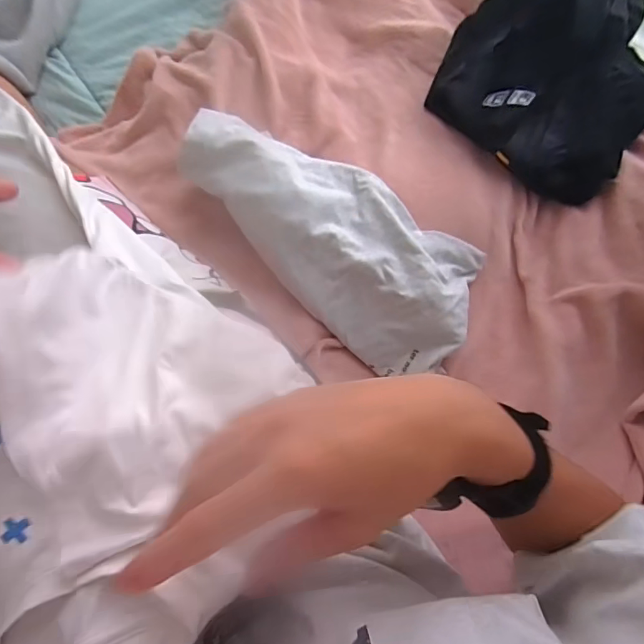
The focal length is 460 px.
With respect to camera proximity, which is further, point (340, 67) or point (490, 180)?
point (340, 67)

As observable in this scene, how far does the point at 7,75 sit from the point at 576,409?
0.802 meters

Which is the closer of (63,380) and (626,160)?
(63,380)

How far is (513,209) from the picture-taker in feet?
1.842

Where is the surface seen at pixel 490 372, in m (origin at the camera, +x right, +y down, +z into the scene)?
(0.185, 0.059, 0.500)

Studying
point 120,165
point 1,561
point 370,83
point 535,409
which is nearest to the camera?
point 1,561

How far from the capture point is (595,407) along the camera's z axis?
47.7 centimetres

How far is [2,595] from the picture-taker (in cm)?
25.9

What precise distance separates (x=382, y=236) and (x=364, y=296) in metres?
0.065

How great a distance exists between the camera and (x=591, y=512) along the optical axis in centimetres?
30.5

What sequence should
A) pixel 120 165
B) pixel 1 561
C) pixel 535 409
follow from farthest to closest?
pixel 120 165 > pixel 535 409 > pixel 1 561

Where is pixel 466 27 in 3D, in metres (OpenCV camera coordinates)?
(0.177, -0.354, 0.613)

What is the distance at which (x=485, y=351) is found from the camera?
516 mm

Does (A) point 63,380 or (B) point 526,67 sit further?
(B) point 526,67

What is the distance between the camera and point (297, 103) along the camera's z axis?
1.857 feet

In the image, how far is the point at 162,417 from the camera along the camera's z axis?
290 mm

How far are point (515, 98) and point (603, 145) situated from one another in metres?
0.121

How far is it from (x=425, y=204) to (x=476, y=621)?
458 mm

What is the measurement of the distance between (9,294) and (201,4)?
2.086 feet

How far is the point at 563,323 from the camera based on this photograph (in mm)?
507

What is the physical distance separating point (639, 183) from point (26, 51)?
0.786 meters

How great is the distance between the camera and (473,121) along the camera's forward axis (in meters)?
0.579

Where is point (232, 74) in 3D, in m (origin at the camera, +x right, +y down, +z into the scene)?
(-0.101, -0.273, 0.560)
